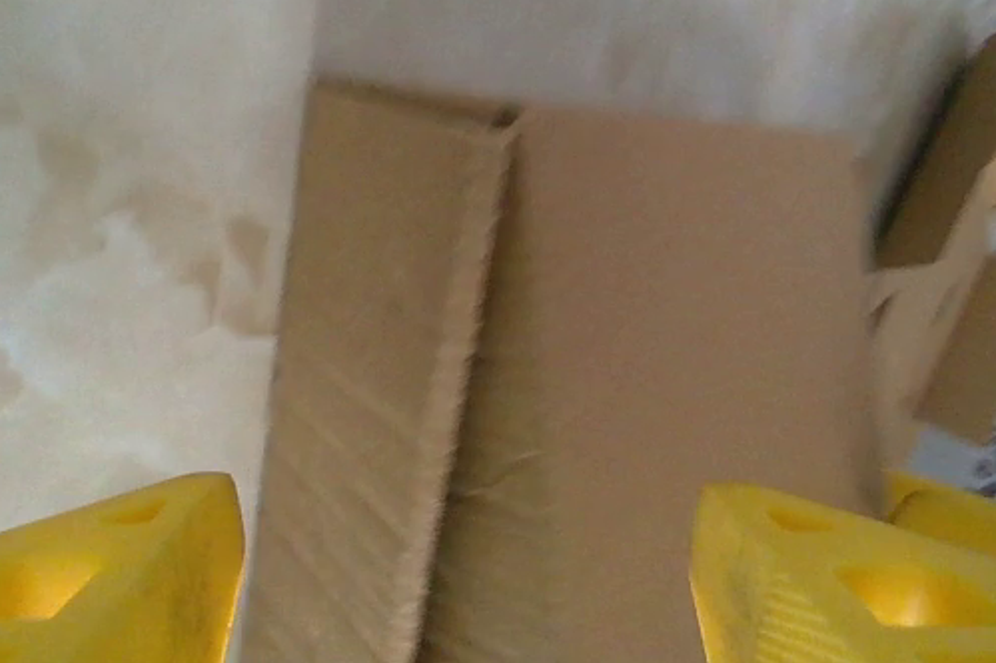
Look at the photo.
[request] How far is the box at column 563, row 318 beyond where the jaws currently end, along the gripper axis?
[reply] Approx. 34 mm
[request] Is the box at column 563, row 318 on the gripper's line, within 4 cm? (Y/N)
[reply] Y
